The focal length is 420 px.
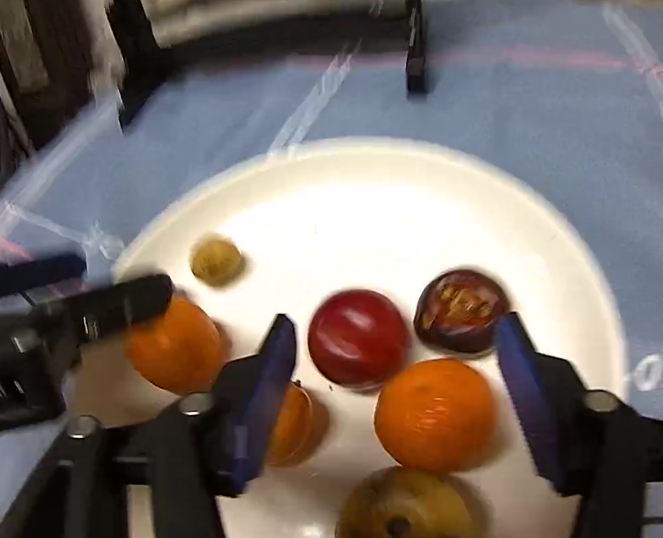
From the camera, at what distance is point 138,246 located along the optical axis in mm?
231

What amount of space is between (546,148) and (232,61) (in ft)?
1.261

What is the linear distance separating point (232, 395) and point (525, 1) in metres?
0.537

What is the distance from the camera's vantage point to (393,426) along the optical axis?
13.4 centimetres

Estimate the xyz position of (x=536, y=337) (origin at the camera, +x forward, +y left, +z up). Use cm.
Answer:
(16.4, -8.8, -3.2)

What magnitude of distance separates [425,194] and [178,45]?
383 mm

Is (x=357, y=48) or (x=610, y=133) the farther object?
(x=357, y=48)

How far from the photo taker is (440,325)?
0.547 feet

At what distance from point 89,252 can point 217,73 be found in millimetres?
271

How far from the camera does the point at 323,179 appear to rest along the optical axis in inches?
9.55

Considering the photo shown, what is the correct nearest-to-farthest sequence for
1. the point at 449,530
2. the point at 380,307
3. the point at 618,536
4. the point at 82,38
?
the point at 618,536
the point at 449,530
the point at 380,307
the point at 82,38

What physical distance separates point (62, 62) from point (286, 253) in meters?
1.497

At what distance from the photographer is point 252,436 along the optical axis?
0.083 m

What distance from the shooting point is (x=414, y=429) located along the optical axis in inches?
5.09

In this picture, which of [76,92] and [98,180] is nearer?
[98,180]

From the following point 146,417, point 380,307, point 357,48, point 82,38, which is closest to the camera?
point 380,307

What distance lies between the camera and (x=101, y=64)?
4.092 feet

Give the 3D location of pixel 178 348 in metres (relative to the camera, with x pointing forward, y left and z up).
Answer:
(0.175, 0.069, -0.036)

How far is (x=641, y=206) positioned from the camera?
18.9 centimetres

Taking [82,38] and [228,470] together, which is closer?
[228,470]

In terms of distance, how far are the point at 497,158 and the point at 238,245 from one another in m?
0.173

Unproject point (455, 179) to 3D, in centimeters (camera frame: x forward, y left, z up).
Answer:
(20.8, -6.5, 4.7)

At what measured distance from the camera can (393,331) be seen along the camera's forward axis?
16.3 centimetres
